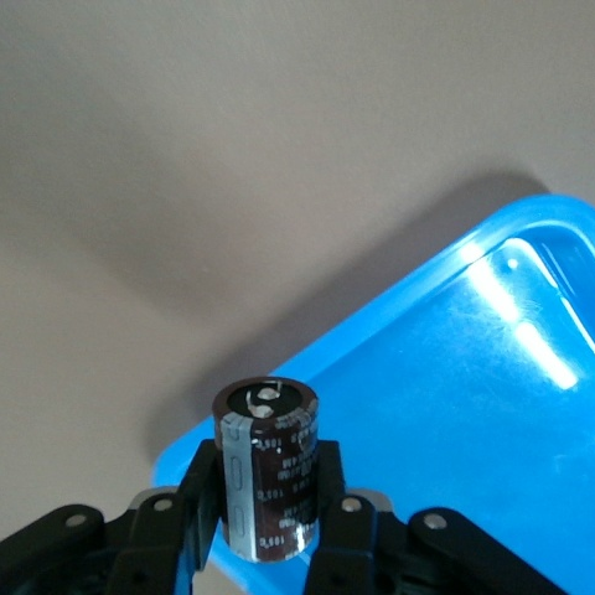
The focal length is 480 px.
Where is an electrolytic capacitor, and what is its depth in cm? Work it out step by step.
Pixel: (265, 470)
Edges: (265, 377), (265, 562)
Span in the image = 562 - 377 = 185 px
Actual span ≈ 5.2 cm
Distance = focal length * actual span / span in the image = 480 * 5.2 / 185 = 13.5 cm
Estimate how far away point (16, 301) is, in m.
0.254
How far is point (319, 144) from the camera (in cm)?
22.6
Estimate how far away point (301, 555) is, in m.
0.298
